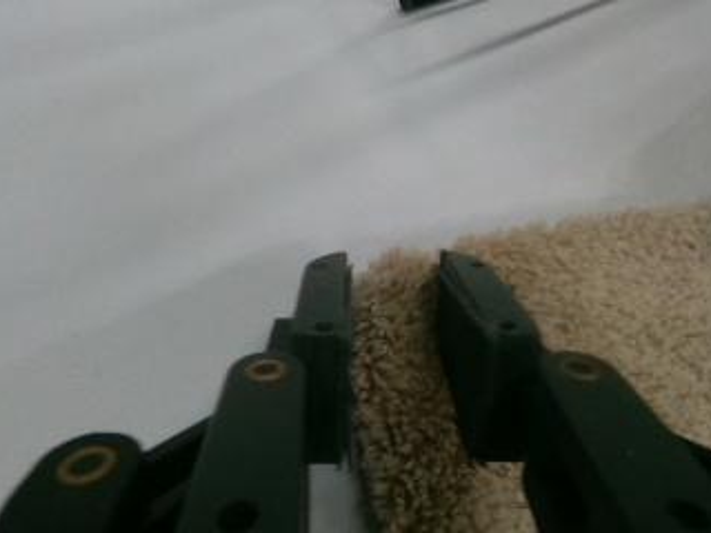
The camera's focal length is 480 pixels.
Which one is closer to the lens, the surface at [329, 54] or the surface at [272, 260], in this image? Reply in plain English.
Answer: The surface at [272, 260].
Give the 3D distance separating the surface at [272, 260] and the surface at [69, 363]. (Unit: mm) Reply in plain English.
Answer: Estimated: 49 mm.
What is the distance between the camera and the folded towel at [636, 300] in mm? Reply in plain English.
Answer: It's 120 mm away.
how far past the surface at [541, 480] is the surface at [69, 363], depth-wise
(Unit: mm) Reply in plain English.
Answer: The surface at [69, 363] is 32 mm farther back.
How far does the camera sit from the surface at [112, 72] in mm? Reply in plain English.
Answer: It's roughly 131 mm from the lens.
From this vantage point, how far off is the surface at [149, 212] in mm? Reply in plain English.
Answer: Maybe 117 mm.
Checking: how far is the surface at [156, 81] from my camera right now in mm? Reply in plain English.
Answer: Looks like 133 mm.
